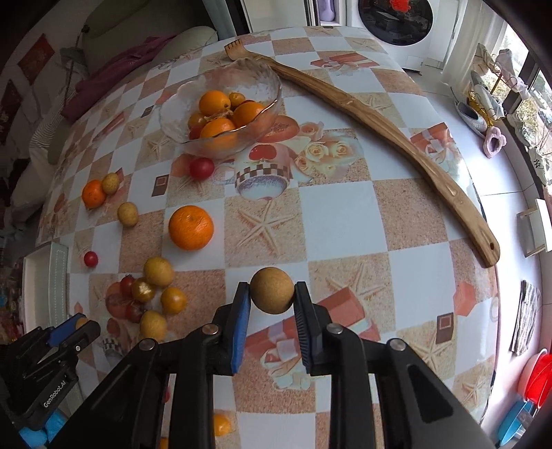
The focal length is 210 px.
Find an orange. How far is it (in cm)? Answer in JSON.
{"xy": [190, 225], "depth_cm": 15.2}
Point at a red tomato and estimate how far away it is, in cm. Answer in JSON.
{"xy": [202, 167], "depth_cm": 18.1}
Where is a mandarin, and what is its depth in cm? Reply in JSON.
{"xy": [92, 195], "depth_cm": 19.7}
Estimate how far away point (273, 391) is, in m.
0.135
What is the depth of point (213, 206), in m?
0.186
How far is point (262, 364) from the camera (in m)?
0.143
